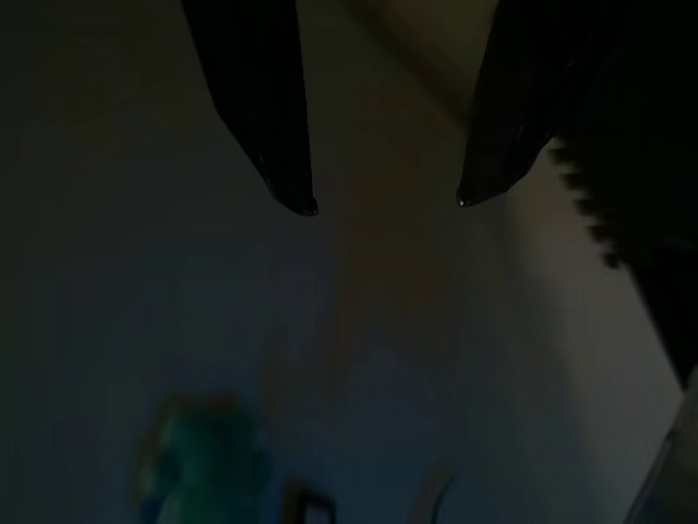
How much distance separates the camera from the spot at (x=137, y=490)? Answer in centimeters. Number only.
22.1

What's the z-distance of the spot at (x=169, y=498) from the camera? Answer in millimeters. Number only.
219

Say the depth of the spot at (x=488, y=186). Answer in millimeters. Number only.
93

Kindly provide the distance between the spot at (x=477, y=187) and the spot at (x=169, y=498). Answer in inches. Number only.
8.6

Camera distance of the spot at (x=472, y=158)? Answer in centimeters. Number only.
9.2

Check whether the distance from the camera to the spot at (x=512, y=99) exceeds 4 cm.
Yes.

